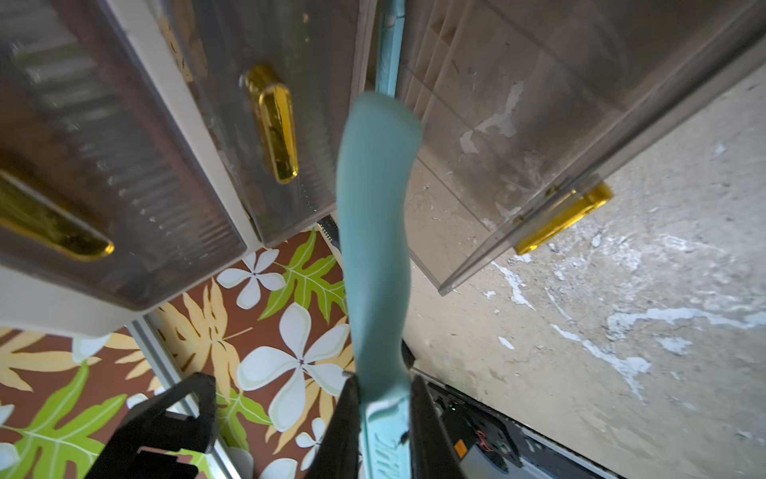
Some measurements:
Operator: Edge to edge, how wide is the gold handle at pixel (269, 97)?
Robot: 0.5 inches
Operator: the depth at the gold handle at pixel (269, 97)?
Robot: 3.6 inches
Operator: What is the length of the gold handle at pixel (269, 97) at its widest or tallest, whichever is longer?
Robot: 1.8 inches
